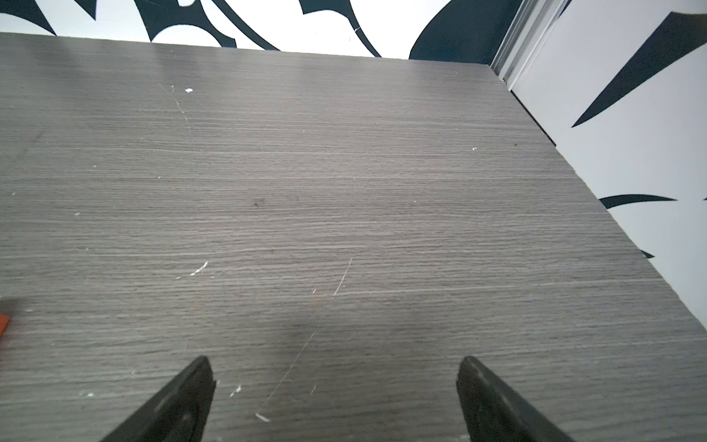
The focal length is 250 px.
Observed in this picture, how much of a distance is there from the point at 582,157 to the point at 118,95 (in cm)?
54.0

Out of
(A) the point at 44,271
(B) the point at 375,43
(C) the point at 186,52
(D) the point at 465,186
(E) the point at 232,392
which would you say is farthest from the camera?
(B) the point at 375,43

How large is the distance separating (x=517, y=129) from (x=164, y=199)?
0.37m

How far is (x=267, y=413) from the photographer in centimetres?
12.0

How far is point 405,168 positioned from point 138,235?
21.7cm

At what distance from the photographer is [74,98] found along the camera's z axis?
0.796 feet

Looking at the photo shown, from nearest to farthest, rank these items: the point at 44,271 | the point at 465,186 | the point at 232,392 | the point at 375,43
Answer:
the point at 232,392 < the point at 44,271 < the point at 465,186 < the point at 375,43

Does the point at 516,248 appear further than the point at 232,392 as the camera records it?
Yes

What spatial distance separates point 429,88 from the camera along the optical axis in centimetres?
34.3

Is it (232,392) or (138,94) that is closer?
(232,392)

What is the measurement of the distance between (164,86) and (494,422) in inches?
14.76

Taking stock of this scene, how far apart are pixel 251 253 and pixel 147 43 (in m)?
0.36

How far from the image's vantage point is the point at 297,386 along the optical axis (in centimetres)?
12.8

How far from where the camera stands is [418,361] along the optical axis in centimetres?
14.4

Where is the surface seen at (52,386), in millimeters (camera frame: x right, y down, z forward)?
(-147, 76, 114)

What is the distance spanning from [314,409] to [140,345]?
9.8cm

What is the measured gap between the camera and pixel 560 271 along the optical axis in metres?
0.19

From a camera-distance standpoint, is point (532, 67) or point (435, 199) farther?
point (532, 67)

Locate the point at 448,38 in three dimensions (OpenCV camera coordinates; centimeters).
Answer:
(14.2, -25.7, 39.2)

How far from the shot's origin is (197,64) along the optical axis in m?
0.31

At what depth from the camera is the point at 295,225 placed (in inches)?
7.32

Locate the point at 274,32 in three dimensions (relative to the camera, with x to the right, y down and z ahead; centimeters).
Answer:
(-11.4, -25.2, 35.9)

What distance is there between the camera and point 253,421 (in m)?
0.12
